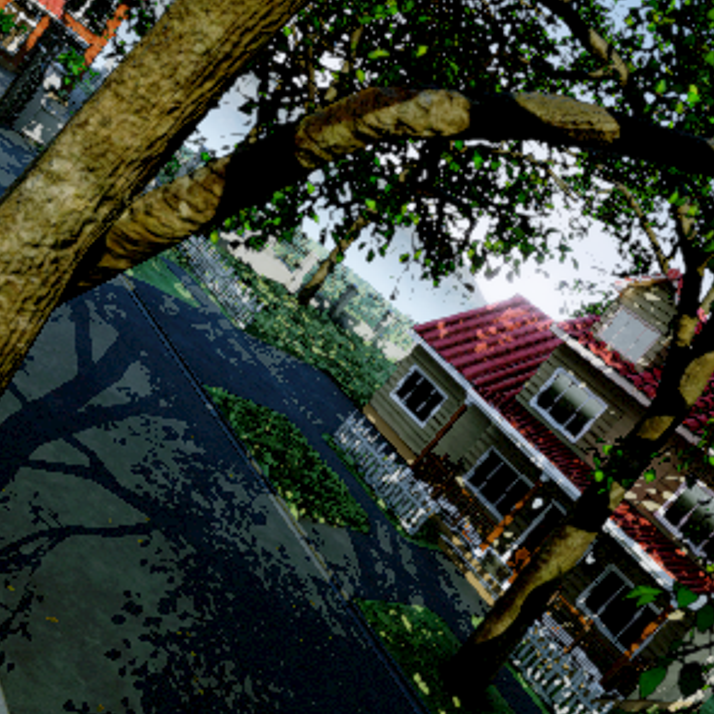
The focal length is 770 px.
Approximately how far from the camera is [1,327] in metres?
4.61

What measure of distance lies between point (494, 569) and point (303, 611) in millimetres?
8615

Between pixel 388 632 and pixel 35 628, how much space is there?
687 cm

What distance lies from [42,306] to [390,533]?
556 inches

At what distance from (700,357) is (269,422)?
10052 mm

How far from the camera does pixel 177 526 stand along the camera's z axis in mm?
11737

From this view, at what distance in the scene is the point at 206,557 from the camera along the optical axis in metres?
11.5

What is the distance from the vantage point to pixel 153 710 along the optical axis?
805 centimetres

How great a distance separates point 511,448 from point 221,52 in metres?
18.8

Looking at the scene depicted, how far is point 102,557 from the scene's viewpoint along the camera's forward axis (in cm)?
983

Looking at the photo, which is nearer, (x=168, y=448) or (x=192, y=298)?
(x=168, y=448)

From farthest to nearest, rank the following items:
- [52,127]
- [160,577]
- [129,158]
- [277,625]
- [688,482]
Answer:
[52,127], [277,625], [160,577], [688,482], [129,158]

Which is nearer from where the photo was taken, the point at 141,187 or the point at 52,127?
the point at 141,187

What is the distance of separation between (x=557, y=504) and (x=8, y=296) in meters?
17.9

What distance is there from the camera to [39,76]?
1084 inches

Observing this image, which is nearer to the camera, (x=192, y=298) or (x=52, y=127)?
(x=192, y=298)

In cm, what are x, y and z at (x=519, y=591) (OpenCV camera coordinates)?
(283, 408, 1287)

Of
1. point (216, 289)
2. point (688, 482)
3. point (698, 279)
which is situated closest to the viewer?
point (688, 482)

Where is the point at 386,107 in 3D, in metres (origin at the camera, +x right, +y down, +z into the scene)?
(0.20, -1.44, 4.66)

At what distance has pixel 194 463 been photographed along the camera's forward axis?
14.2 metres

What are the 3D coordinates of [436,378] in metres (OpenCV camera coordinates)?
(2.76, 0.80, 25.54)

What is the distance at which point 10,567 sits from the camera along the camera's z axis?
28.3ft

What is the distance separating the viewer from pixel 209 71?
4.28 m
